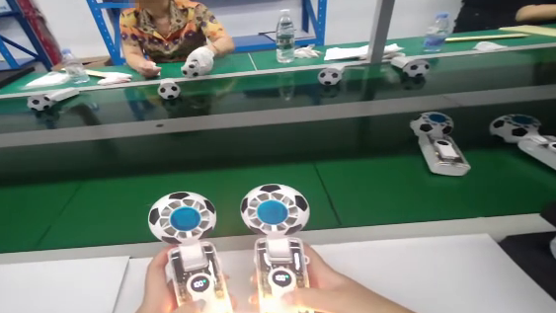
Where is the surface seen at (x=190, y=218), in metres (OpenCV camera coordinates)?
(-0.081, 0.075, 0.281)

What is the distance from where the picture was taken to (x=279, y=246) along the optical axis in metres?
0.300

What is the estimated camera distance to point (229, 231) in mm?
424

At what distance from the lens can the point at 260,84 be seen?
1.236 m

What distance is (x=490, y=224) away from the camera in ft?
1.447

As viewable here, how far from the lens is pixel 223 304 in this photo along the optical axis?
28.4 cm

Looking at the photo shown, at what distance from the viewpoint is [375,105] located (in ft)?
2.497

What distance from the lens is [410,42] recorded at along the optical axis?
1.275m

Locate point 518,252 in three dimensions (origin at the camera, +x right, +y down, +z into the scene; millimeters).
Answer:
(250, 134, 386)

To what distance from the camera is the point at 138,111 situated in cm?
359.4

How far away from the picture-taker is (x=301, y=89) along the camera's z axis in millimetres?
1339
